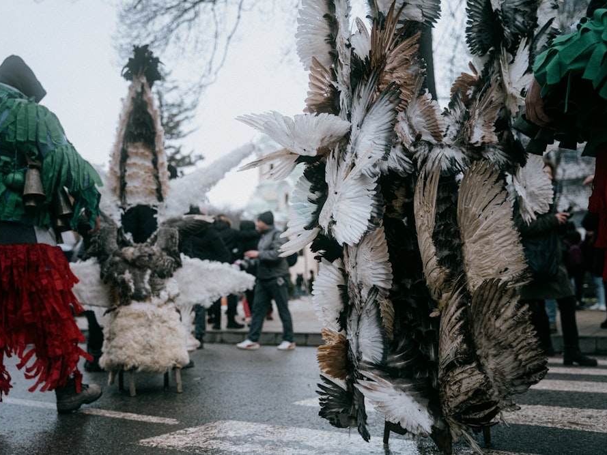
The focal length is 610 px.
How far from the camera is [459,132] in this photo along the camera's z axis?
2.35 metres

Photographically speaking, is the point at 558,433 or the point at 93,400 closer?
the point at 558,433

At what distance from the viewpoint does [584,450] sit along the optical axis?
252 cm

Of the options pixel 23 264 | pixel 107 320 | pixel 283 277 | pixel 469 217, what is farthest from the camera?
pixel 283 277

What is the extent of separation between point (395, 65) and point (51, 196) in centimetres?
232

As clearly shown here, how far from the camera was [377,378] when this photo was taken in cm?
210

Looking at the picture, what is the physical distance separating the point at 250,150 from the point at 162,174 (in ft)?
2.47

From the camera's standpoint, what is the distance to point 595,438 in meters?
2.72

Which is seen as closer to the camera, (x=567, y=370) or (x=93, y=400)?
(x=93, y=400)

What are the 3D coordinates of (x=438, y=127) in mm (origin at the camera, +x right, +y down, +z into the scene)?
(521, -387, 2337)

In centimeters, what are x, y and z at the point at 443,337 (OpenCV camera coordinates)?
(48, 38, 210)

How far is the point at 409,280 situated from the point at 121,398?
2870mm

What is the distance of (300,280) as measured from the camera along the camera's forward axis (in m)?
27.0

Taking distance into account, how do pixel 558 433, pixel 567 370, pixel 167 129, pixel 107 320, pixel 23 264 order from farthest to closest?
1. pixel 167 129
2. pixel 567 370
3. pixel 107 320
4. pixel 23 264
5. pixel 558 433

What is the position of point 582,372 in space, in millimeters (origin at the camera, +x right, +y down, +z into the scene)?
(2396, 1245, 5226)

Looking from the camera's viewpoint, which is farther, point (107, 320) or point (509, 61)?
point (107, 320)

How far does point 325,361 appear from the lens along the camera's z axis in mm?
2272

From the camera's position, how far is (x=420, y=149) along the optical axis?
2.24 meters

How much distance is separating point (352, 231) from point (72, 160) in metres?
2.22

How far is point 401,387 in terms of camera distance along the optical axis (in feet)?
6.86

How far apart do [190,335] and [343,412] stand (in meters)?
3.13

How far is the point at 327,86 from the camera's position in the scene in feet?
7.58

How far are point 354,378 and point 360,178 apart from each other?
735 millimetres
